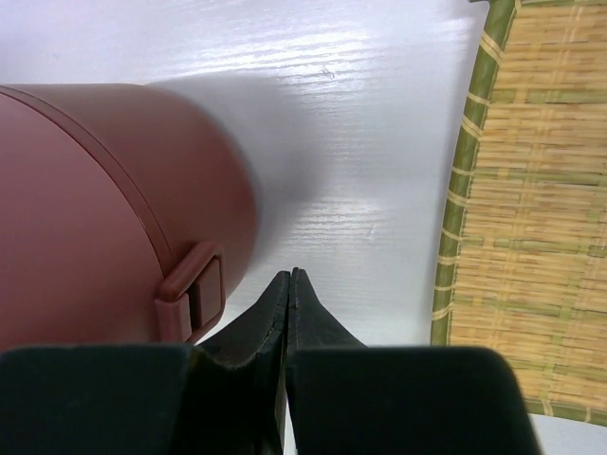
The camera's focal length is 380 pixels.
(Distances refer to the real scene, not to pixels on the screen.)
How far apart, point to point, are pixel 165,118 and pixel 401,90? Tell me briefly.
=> Pixel 401,90 lies at a distance from pixel 165,118 of about 10.7cm.
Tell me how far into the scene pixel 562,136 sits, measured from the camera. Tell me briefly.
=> Pixel 562,136 is at a depth of 15.9cm.
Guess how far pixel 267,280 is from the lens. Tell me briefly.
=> In this image, the depth of pixel 267,280 is roughly 24.1cm.
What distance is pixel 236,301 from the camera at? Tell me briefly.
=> The camera sees pixel 236,301 at a depth of 25.5cm.
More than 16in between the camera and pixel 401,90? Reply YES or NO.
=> NO
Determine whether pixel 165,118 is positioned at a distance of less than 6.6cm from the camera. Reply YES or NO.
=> NO
